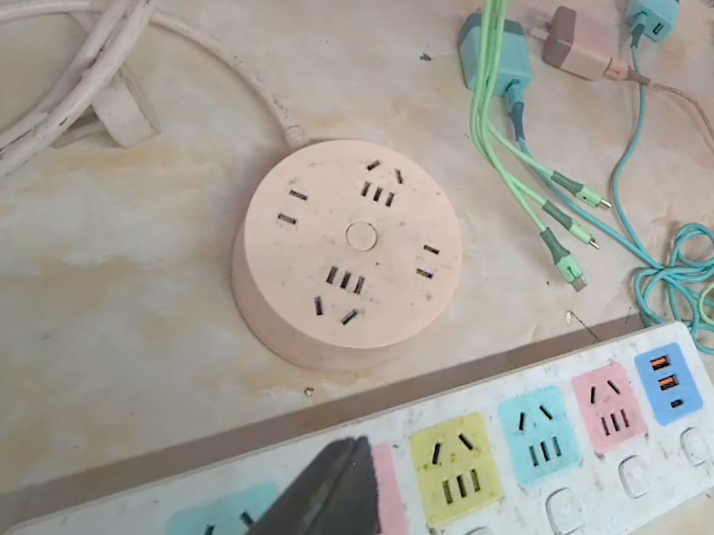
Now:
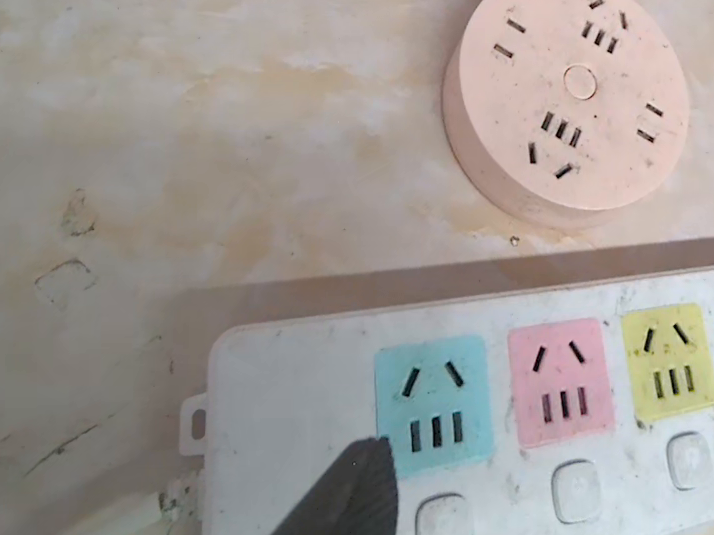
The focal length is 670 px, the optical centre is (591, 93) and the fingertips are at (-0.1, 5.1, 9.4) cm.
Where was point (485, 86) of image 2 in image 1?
[270, 253]
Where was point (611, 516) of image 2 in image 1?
out of view
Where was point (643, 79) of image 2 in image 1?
[419, 224]
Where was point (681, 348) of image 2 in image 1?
[466, 454]
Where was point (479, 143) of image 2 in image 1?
[267, 305]
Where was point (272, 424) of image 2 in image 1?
out of view
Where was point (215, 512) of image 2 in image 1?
out of view
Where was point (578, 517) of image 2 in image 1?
out of view
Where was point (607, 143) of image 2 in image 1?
[389, 285]
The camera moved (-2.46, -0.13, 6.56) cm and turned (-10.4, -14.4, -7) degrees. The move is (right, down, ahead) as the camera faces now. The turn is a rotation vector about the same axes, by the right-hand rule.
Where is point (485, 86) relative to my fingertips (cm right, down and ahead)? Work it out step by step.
Same point in image 1: (270, 253)
Lens distortion: small
Without the rotation = (270, 253) rotated by (10.4, 14.4, 7) degrees = (455, 94)
Shift in x = 455 - 485 = -30 px
Pixels from centre = 455 - 591 = -136 px
Depth = (focal length * move right - pixels from centre * move ahead) / shift = (670 * (-2.46) - (-136) * 6.56) / (-30) = (-1648.2 - (-892.16)) / (-30) = -756.04 / (-30) = 25.2 cm
Right of the camera = (x - centre x) * depth / focal length = (485 - 591) * 25.2 / 670 = -4.0 cm
Down from the camera = (y - centre y) * depth / focal length = (86 - 93) * 25.2 / 670 = -0.3 cm
Offset = (right, down, depth) - fingertips = (-4.0, -0.3, 25.2) - (-0.1, 5.1, 9.4) = (-3.9, -5.4, 15.8) cm
Between the fingers? no
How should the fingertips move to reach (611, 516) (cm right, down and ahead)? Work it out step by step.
Same point in image 1: out of view, so can't triangulate
Depth: about 21.2 cm
Right of the camera: about 0.6 cm
Down from the camera: about 12.6 cm
Offset = (right, down, depth) - fingertips = (0.6, 12.6, 21.2) - (-0.1, 5.1, 9.4) = (0.7, 7.5, 11.8) cm
Between the fingers? no
